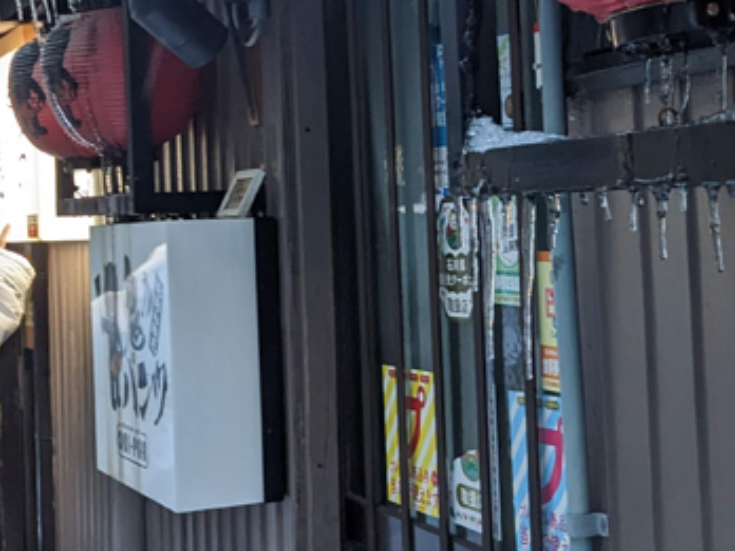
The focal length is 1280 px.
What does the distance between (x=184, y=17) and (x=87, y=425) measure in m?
3.18

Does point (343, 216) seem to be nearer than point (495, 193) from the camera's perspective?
No

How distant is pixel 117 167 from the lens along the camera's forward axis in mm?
6225

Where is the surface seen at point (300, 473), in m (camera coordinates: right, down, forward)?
(-0.24, 0.72, 4.76)

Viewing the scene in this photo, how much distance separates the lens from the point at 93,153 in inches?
226

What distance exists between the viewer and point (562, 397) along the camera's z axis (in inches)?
121

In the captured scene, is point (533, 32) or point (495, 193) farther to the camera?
point (533, 32)

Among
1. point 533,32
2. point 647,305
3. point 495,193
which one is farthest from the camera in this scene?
point 533,32

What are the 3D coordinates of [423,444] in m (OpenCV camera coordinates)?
(0.19, 0.56, 4.30)

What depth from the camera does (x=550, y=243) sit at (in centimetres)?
330

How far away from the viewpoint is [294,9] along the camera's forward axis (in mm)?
4667

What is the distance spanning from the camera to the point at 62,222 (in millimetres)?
7167

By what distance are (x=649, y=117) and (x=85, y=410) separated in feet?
17.2

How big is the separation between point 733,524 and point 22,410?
7.01 m

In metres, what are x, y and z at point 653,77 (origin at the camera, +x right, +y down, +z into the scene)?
(0.62, -0.43, 2.73)

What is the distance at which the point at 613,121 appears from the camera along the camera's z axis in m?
2.92

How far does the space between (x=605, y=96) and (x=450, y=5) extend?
69cm

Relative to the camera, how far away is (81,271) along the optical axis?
24.3 feet

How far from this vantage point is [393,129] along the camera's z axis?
4361 millimetres

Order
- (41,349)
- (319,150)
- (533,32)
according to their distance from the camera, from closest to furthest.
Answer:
(533,32), (319,150), (41,349)

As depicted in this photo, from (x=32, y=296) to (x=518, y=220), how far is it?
6.39 metres

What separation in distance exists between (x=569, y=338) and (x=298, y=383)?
1851 millimetres

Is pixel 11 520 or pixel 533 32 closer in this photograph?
pixel 533 32
